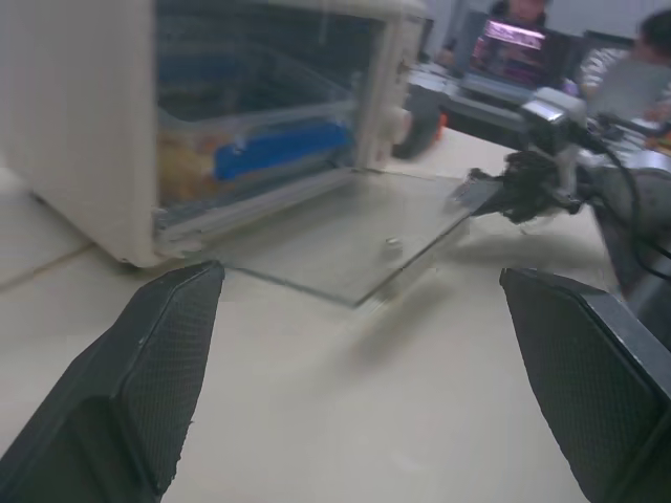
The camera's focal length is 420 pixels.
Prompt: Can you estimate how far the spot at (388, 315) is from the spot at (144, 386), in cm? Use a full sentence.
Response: Going straight from the spot at (144, 386) to the spot at (388, 315) covers 23.2cm.

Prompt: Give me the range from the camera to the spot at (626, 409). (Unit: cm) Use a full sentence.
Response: The camera is separated from the spot at (626, 409) by 6.1cm.

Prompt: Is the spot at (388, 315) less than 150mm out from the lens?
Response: No.

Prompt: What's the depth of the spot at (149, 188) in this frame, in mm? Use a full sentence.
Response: Along the camera's viewing axis, the spot at (149, 188) is 232mm out.

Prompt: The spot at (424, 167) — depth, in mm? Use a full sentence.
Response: Looking through the camera, the spot at (424, 167) is about 541mm away.

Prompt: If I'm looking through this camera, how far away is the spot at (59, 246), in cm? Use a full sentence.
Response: The distance from the camera to the spot at (59, 246) is 28.2cm.

